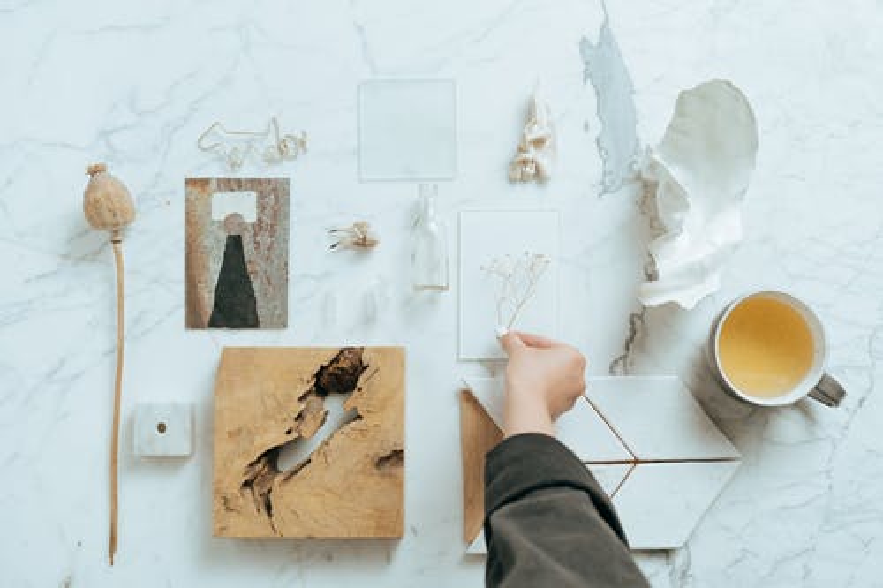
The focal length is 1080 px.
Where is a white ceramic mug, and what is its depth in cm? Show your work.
Location: (811, 378)
Endpoints: (712, 325), (845, 391)
Apparent size = √((845 - 712)² + (391 - 325)²) = 148 px
Physical size ≈ 12.0 cm
Distance from the camera = focal length × physical size / apparent size = 1080 × 12.0 / 148 = 87.6 cm
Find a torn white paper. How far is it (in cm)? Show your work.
Location: (698, 191)
Endpoints: (677, 302), (719, 80)
Apparent size = √((719 - 677)² + (302 - 80)²) = 226 px
Physical size ≈ 18.4 cm
Distance from the camera = focal length × physical size / apparent size = 1080 × 18.4 / 226 = 87.9 cm
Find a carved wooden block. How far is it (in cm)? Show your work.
Location: (295, 417)
Endpoints: (214, 511), (403, 375)
Apparent size = √((403 - 214)² + (511 - 375)²) = 233 px
Physical size ≈ 19.2 cm
Distance from the camera = focal length × physical size / apparent size = 1080 × 19.2 / 233 = 89.0 cm
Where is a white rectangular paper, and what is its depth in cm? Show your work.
Location: (484, 286)
Endpoints: (486, 359), (516, 211)
Apparent size = √((516 - 486)² + (359 - 211)²) = 151 px
Physical size ≈ 12.7 cm
Distance from the camera = focal length × physical size / apparent size = 1080 × 12.7 / 151 = 90.8 cm
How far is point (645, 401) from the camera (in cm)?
91.0
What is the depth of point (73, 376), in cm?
92.7
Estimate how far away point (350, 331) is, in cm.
91.8
